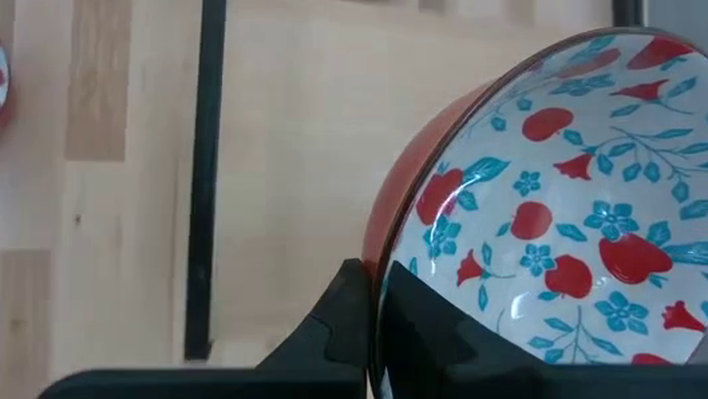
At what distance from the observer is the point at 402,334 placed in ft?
0.257

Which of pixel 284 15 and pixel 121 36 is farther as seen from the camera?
pixel 121 36

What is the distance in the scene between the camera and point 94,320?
0.342m

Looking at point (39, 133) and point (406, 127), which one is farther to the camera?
point (39, 133)

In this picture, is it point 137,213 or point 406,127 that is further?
point 137,213

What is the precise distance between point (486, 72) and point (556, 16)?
0.858 feet

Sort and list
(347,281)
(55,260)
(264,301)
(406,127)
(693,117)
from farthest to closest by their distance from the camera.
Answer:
(55,260)
(406,127)
(264,301)
(693,117)
(347,281)

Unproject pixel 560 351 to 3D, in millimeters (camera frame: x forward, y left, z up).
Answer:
(148, -69, -51)

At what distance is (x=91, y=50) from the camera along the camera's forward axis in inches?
13.93

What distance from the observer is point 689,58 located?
12.0cm

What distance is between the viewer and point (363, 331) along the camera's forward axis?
7.0 cm

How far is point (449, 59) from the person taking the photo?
27.3cm

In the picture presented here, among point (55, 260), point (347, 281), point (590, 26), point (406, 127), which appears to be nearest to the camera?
point (347, 281)

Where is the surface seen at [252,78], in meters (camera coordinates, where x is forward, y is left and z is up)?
(0.241, 0.057, 0.068)

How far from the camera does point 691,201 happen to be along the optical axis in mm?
146

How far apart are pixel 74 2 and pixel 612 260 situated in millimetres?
426

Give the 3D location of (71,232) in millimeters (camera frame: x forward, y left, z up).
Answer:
(342, 231, -27)

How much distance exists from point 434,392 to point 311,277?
183mm

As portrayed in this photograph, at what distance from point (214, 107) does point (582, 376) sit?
22.7cm

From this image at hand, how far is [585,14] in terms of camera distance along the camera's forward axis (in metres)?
0.483

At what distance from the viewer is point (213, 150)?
0.231 metres

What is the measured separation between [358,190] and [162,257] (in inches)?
7.98

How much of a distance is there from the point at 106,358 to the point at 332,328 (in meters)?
0.355
